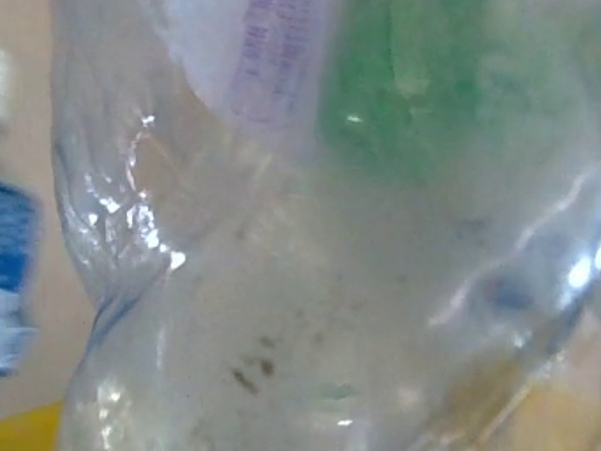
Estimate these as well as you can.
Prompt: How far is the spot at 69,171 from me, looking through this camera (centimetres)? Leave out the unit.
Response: 24.1

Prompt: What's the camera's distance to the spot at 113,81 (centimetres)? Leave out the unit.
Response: 25.0

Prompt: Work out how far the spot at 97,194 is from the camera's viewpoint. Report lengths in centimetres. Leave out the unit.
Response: 24.2

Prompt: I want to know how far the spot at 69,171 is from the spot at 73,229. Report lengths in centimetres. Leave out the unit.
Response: 2.1

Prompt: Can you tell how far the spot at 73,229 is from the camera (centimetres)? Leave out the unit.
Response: 23.6

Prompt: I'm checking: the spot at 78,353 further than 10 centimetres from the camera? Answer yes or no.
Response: Yes

